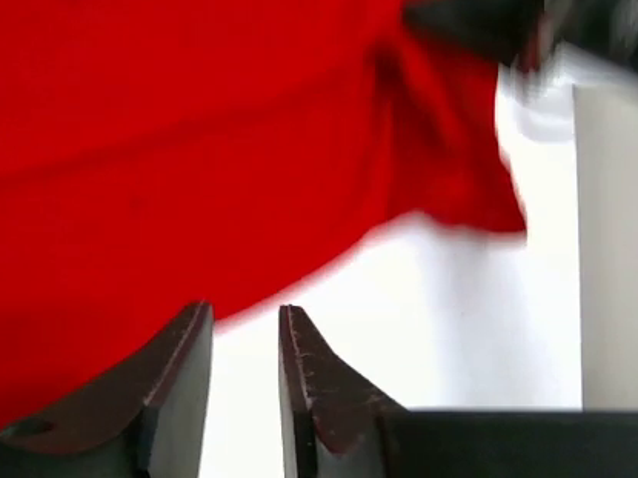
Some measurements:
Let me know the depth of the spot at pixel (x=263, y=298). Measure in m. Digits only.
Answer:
0.279
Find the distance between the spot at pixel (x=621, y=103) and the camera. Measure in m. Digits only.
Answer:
0.756
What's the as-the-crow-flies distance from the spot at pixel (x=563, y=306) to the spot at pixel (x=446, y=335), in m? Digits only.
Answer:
0.306
